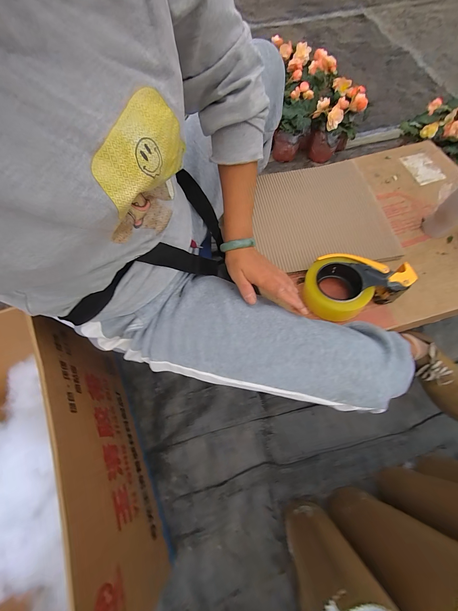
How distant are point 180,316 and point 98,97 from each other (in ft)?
0.838

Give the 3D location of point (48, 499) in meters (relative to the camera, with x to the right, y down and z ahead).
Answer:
(-0.274, 0.295, 0.366)

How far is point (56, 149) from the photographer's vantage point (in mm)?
135

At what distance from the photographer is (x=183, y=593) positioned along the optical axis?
455 millimetres

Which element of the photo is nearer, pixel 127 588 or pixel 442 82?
pixel 127 588

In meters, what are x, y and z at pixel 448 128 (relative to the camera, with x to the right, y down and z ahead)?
(0.663, -0.534, 0.728)

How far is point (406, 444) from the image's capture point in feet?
1.802

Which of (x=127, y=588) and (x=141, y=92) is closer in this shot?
(x=141, y=92)

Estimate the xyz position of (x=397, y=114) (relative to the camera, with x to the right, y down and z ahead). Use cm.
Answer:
(71.2, -81.0, 101.8)

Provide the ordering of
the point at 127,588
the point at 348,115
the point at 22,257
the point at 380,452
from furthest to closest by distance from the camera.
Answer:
the point at 348,115
the point at 380,452
the point at 127,588
the point at 22,257

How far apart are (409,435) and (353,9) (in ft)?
7.310

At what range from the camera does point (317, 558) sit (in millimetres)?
321

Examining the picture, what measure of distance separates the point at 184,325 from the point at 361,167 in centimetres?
58.9

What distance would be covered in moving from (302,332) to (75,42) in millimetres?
315

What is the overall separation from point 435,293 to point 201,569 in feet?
2.282

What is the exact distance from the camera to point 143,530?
40.6 cm

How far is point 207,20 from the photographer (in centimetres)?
20.9

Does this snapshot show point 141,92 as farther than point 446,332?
No

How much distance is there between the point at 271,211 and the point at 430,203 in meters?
0.429

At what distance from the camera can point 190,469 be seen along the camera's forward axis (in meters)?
0.533

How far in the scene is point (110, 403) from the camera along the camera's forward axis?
0.485m

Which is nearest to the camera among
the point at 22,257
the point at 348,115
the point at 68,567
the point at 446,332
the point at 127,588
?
the point at 22,257

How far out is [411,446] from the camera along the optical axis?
0.547 meters
